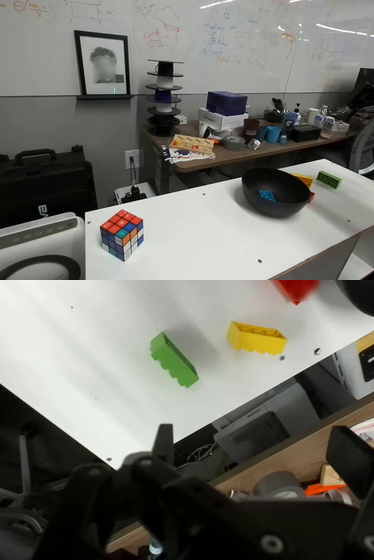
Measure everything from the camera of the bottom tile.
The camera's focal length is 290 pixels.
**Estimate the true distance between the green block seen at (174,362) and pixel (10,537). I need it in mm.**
roughly 1042 mm

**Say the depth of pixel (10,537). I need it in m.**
1.027 m.

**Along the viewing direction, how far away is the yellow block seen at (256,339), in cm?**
Depth: 32.5 cm.

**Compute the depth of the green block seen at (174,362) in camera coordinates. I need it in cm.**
It's 32.5 cm away.

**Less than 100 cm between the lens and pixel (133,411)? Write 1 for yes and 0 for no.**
1

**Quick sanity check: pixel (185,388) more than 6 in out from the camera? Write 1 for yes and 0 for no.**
1

